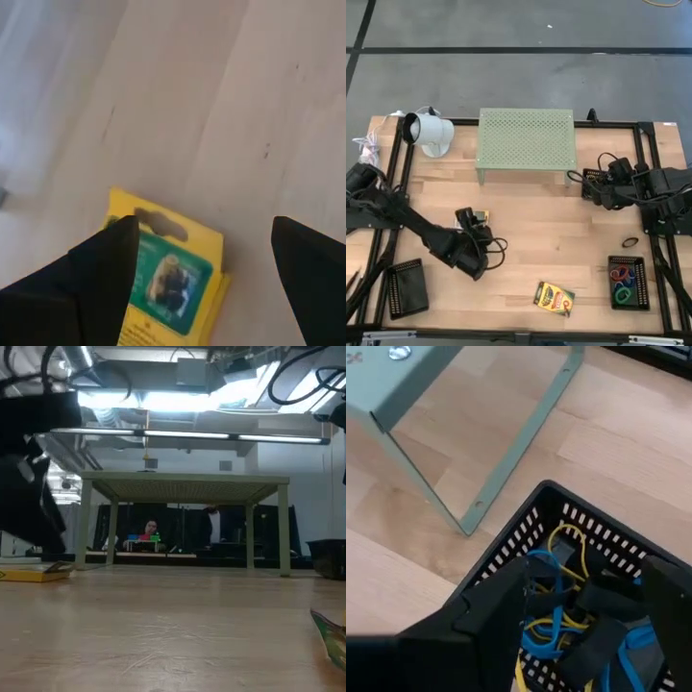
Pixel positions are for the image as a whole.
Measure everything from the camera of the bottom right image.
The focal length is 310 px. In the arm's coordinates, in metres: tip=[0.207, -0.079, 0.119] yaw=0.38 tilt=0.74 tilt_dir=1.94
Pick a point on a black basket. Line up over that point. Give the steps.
Black basket: at (542, 513)
Going straight down, the gripper lands at: (573, 606)
Error right in the picture ≈ -0.022 m
Error up in the picture ≈ 0.066 m
Picture right, in the arm's axes = (cos(yaw), sin(yaw)) = (cos(0.38), sin(0.38)) = (0.929, 0.371)
Picture up, in the arm's axes = (-sin(yaw), cos(yaw)) = (-0.371, 0.929)
Move = error right × picture right + error up × picture up = -0.022 × (0.929, 0.371) + 0.066 × (-0.371, 0.929) = (-0.045, 0.053) m
Goal = tip + move = (0.207, -0.079) + (-0.045, 0.053) = (0.162, -0.026) m
Length of the move = √((-0.045)² + 0.053²) = 0.070 m
Lined up before the move (within 0.02 m)? 0.070 ≥ 0.02, so no
